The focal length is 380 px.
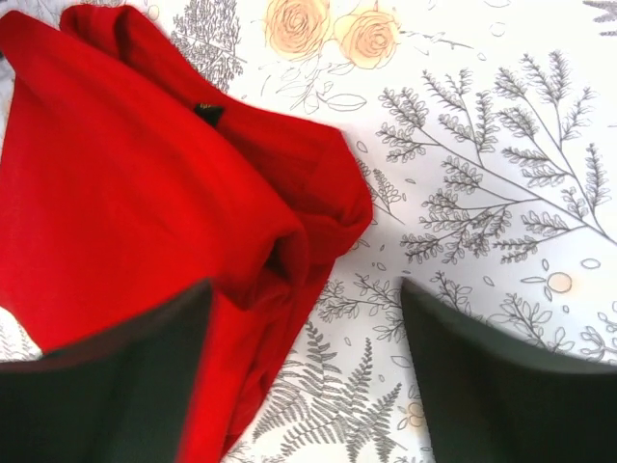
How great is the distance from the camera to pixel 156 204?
0.575 ft

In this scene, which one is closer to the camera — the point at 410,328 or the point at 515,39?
the point at 410,328

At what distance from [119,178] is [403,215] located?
163 mm

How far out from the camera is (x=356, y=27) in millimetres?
180

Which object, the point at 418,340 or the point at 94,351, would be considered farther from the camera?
the point at 418,340

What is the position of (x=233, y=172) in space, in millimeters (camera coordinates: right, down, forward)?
(-32, -27, 161)

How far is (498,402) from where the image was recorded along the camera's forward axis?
68mm

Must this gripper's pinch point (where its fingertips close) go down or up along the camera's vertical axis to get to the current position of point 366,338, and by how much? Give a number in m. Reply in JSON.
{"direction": "down", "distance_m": 0.035}

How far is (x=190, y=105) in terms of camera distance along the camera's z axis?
21.8 cm

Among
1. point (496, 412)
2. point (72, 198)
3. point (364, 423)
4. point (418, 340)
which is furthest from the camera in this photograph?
point (72, 198)

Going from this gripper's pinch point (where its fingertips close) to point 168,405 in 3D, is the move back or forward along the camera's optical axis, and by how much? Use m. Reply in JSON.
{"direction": "back", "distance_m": 0.051}

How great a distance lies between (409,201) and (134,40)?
0.189 metres

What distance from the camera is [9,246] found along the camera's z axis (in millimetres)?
271

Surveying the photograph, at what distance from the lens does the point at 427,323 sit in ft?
0.360

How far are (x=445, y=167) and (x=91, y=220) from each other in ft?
0.684

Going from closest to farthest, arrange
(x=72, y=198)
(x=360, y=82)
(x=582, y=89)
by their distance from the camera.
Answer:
(x=582, y=89)
(x=360, y=82)
(x=72, y=198)

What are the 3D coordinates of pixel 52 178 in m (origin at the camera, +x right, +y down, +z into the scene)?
(-0.164, -0.036, 0.240)

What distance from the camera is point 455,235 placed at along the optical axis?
0.176 metres

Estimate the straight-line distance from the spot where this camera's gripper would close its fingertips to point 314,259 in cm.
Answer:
3.9

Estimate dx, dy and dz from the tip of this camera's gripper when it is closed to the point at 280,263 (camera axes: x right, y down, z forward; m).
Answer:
(-0.011, -0.007, 0.015)

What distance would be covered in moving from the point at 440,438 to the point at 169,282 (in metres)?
0.168

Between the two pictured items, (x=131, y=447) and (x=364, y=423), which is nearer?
(x=131, y=447)

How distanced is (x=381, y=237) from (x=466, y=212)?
0.041 metres

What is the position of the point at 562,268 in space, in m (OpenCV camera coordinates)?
(0.108, 0.014, 0.160)

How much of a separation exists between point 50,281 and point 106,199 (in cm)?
8.6

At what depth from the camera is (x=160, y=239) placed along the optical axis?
21.5 centimetres

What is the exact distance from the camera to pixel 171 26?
22.3cm
